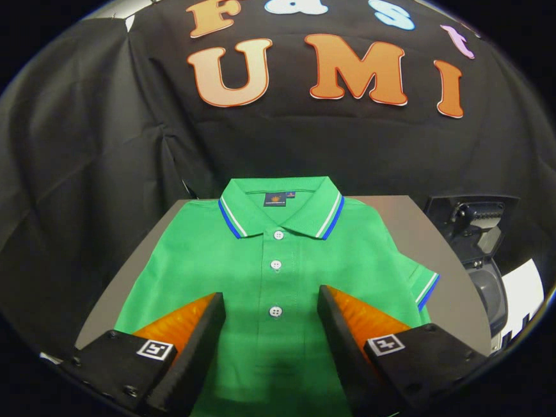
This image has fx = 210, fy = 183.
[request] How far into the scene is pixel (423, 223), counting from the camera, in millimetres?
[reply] Close to 252 millimetres.
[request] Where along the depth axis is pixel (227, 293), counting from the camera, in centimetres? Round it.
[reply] Pixel (227, 293) sits about 16 centimetres away.
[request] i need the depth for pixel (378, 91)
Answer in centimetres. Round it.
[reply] 55 centimetres, roughly.
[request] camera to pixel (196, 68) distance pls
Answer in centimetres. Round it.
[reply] About 54 centimetres from the camera.
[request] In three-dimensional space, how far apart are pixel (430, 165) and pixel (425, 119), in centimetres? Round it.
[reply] About 23 centimetres.
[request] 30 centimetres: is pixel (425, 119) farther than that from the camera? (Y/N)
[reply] Y
